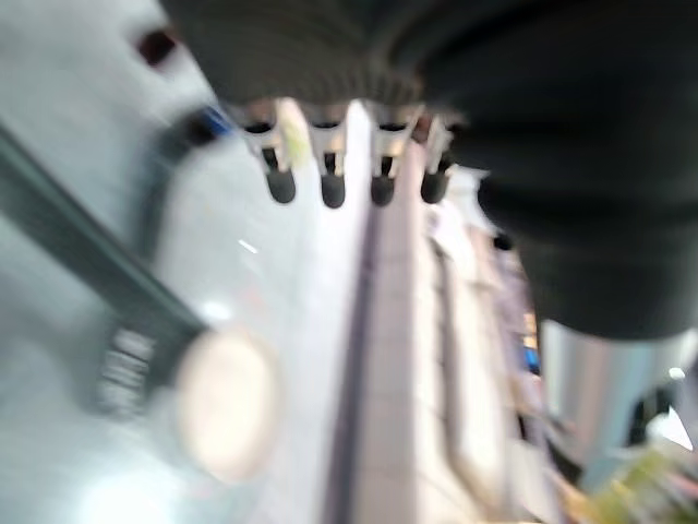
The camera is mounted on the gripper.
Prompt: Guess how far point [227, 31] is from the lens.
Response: 6.0 cm

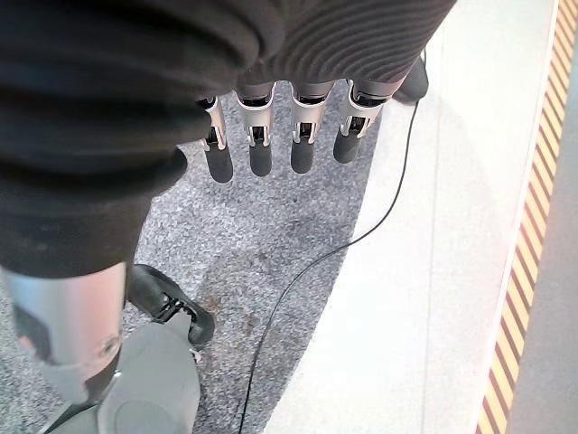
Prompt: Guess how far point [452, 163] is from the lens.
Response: 74.5 cm

